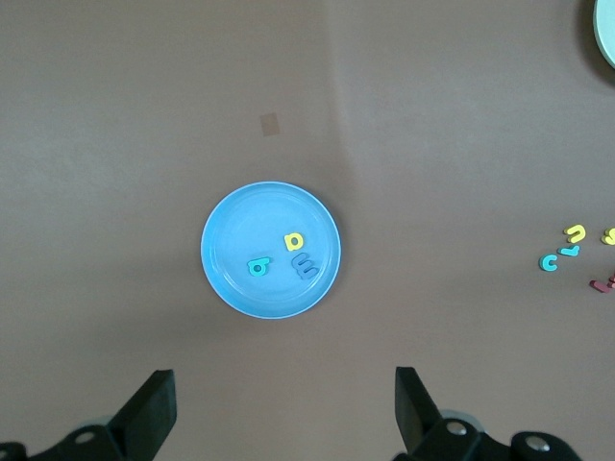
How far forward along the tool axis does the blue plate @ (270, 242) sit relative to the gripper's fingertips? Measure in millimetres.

384 mm.

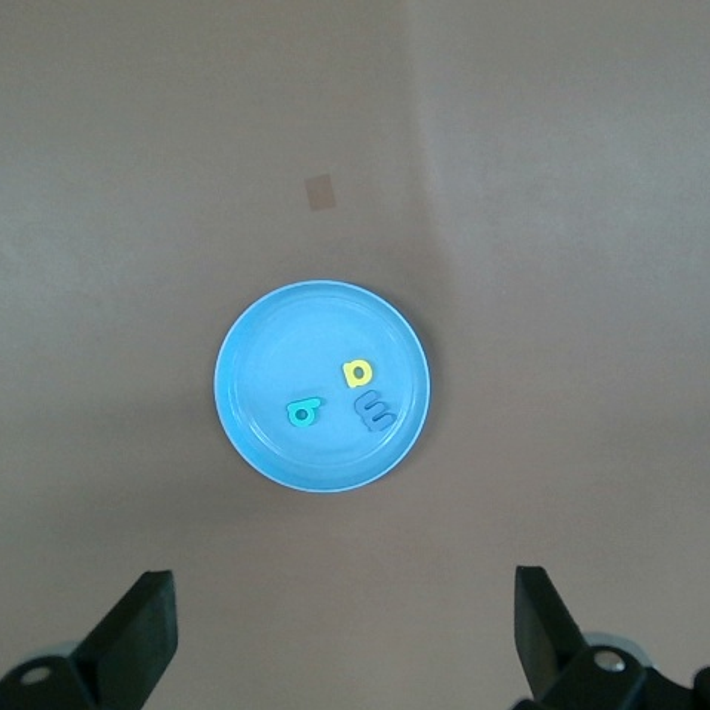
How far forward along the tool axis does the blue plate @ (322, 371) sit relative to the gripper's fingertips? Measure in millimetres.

384 mm.

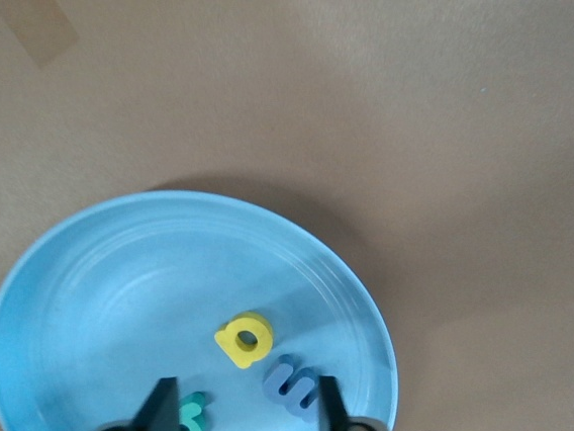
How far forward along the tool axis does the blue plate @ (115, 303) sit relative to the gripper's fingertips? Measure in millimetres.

35 mm.

